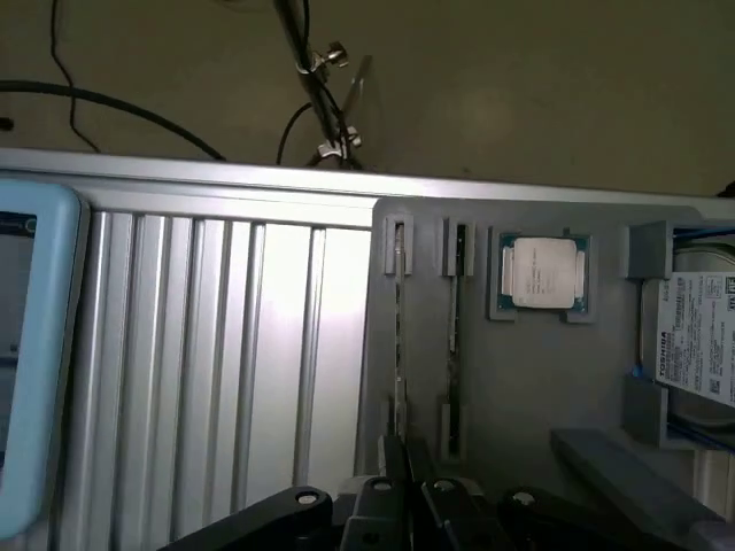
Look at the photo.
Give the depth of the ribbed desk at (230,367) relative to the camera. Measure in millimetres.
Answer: Approximately 296 mm.
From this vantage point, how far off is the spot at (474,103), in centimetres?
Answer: I'd say 113.6 cm.
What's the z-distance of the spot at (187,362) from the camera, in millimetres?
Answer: Somewhere near 297 mm.
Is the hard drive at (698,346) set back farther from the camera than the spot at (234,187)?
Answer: No.
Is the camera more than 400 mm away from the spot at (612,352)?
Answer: No.
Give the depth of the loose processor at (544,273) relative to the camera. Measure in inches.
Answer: The loose processor at (544,273) sits about 10.7 in away.
